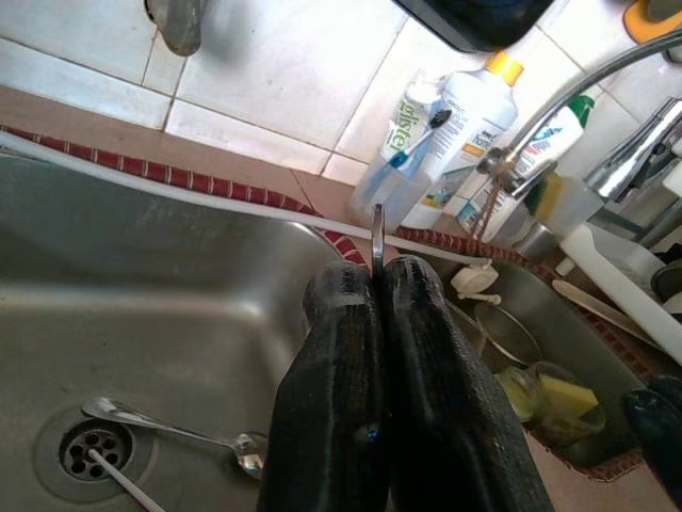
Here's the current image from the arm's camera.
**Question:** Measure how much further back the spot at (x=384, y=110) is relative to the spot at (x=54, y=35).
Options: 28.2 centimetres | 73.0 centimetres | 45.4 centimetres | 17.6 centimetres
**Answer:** 17.6 centimetres

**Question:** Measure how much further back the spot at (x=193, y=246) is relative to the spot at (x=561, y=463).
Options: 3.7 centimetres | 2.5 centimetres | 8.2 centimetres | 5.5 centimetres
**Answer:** 5.5 centimetres

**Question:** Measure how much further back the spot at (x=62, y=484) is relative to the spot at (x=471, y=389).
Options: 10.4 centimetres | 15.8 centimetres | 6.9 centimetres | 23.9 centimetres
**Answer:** 23.9 centimetres

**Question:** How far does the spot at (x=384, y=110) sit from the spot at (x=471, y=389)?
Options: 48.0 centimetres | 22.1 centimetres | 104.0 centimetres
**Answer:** 48.0 centimetres

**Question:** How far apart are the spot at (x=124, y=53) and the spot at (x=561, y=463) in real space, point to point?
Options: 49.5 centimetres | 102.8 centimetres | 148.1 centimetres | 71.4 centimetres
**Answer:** 49.5 centimetres

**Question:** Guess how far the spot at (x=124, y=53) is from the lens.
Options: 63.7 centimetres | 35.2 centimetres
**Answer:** 35.2 centimetres

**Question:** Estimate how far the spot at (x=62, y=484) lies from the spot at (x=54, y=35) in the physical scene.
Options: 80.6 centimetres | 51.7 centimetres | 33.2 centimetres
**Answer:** 33.2 centimetres

